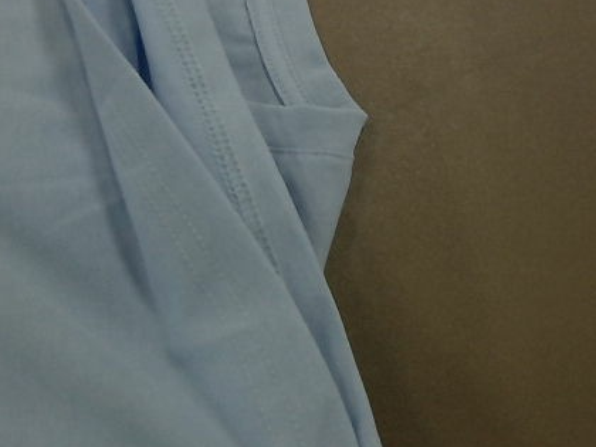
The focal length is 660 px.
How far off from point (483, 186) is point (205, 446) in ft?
0.423

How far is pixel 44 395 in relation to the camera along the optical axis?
201mm

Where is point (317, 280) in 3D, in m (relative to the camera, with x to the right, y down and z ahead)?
(0.006, 0.017, 0.204)

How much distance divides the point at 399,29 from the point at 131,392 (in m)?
0.167

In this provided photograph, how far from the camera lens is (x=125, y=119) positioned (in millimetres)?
223

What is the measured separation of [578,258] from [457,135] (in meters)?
0.062

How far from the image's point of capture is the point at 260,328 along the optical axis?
19.3cm

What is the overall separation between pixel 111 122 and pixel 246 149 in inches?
1.87

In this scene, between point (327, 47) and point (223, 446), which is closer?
point (223, 446)

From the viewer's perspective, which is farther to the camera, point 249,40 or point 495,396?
point 249,40

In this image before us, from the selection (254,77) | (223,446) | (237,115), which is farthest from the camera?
(254,77)

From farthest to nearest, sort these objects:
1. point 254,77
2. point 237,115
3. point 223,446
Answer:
point 254,77 > point 237,115 > point 223,446

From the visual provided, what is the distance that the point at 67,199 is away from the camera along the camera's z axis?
21.8 cm

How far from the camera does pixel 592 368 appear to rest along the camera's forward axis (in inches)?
8.48

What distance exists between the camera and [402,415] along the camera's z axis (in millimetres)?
204

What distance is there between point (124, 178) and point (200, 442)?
0.282 feet

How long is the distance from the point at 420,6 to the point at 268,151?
0.329 ft

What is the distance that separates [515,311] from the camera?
0.722 feet

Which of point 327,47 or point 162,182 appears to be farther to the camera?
point 327,47

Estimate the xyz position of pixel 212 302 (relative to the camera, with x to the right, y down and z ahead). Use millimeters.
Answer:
(-26, 24, 200)

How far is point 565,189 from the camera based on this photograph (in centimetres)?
24.0

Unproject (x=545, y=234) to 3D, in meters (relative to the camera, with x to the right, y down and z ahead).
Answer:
(0.089, 0.004, 0.232)

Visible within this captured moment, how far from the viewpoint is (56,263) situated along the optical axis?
21.3cm
